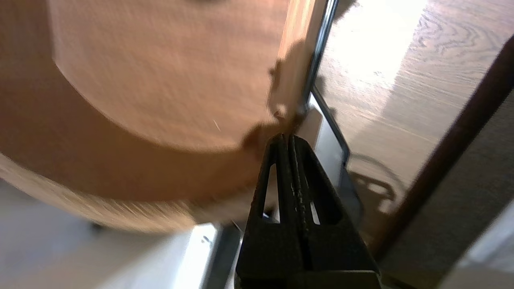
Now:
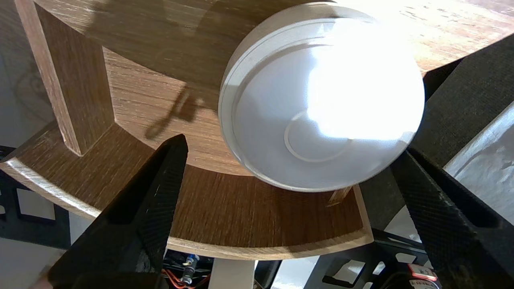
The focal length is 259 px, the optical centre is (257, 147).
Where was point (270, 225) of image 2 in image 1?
[174, 189]
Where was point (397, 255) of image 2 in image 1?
out of view
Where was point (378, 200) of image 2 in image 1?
[414, 271]
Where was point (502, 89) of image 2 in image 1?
out of view
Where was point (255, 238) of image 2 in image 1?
[145, 199]
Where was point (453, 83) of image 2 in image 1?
[506, 113]
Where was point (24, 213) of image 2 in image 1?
out of view
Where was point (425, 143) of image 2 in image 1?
[474, 188]
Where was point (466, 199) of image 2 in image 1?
on the gripper
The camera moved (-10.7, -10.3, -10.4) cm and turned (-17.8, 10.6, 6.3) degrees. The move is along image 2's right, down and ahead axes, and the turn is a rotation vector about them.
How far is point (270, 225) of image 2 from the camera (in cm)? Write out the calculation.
Same point in image 1: (174, 189)
Lens distortion: small
Without the rotation = (174, 189) rotated by (17.8, -10.6, -6.3) degrees = (119, 120)
Parallax in x = 119 - 270 = -151 px
Pixels from centre = 119 - 257 = -138 px
Depth = (focal length * move right - pixels from centre * move ahead) / parallax = (259 * (-10.7) - (-138) * (-10.4)) / (-151) = (-2771.3 - 1435.2) / (-151) = -4206.5 / (-151) = 27.9 cm
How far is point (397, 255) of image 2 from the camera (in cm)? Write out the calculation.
Same point in image 1: out of view, so can't triangulate
Depth by eye ~ 38.8 cm
